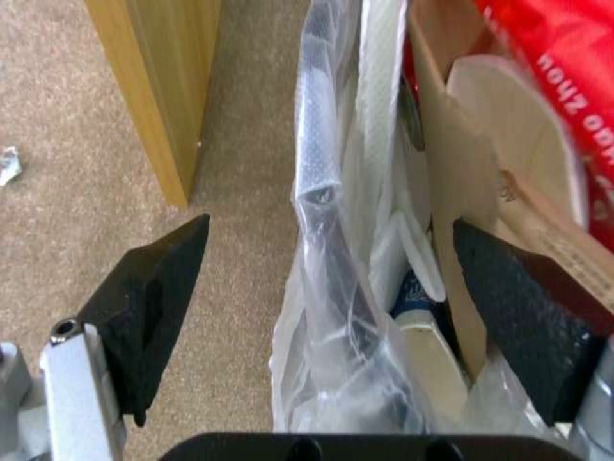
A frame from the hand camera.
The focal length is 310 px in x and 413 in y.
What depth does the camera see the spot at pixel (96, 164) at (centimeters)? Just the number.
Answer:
36.7
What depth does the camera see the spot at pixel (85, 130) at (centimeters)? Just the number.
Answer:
37.8
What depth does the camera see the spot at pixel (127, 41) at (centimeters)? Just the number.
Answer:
21.1
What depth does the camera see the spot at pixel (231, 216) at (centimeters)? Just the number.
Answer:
37.1
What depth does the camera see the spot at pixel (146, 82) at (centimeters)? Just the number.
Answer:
23.6
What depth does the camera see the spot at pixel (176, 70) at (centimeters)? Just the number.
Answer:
28.9
